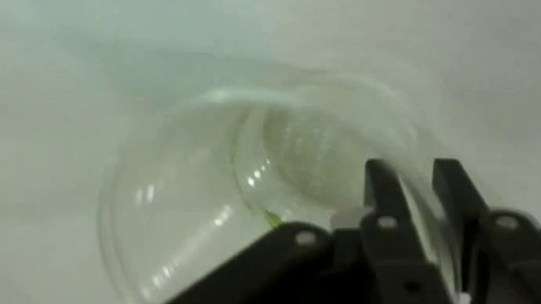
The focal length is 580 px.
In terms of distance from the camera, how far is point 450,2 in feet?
0.628

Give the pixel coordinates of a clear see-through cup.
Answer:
(192,204)

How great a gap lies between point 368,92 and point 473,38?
4.2cm

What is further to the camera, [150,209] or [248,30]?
[150,209]

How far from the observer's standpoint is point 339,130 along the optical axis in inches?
8.67

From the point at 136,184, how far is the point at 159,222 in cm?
2.0

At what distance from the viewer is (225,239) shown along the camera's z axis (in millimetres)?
256

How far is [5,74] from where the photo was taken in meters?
0.248

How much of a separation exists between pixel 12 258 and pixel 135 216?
0.263 ft

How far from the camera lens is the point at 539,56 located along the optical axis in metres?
0.193

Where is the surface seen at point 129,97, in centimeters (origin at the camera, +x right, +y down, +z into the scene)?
(-5.7, -2.2, 23.8)

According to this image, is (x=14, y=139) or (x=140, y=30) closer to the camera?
(x=140, y=30)

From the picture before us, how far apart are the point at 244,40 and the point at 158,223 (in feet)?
0.316

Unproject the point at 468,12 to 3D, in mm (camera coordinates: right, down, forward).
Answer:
(68, -48, 192)

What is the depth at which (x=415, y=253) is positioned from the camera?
0.113m

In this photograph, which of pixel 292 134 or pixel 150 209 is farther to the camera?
pixel 150 209

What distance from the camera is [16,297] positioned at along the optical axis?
312mm

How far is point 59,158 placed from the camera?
0.261 meters
